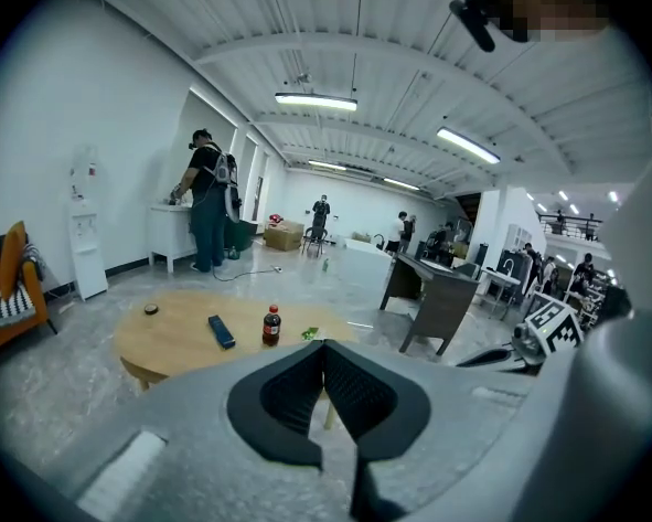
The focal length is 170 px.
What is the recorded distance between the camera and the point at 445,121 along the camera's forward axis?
1808mm

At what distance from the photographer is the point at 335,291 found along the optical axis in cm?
227.5

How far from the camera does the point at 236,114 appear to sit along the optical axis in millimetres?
2431

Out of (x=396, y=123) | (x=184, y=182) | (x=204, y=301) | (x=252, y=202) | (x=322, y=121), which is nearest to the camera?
(x=204, y=301)

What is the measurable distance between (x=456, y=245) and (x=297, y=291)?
4.314 m

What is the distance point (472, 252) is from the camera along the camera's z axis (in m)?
3.479

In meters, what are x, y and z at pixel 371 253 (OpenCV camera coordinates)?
(0.713, -0.122, 2.573)

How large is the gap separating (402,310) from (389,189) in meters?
4.006

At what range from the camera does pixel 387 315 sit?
189.4 centimetres

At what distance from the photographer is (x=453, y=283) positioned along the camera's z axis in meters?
1.087

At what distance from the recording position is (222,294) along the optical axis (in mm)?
1587

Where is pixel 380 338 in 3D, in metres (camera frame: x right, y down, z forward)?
(0.508, 0.730, 1.451)

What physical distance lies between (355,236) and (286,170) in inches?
125.18

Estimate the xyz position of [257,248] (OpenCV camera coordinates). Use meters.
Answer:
(-1.531, -0.270, 3.563)

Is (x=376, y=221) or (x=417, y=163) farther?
(x=376, y=221)

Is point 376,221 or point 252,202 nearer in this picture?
point 252,202

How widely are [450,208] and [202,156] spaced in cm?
639.2

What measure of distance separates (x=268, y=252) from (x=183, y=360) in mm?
3247

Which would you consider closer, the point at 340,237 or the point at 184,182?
the point at 184,182

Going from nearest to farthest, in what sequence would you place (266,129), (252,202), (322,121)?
1. (322,121)
2. (266,129)
3. (252,202)

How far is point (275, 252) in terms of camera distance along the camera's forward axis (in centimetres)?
360.1

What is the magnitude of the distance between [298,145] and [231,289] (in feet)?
14.864

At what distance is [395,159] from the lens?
3860 mm
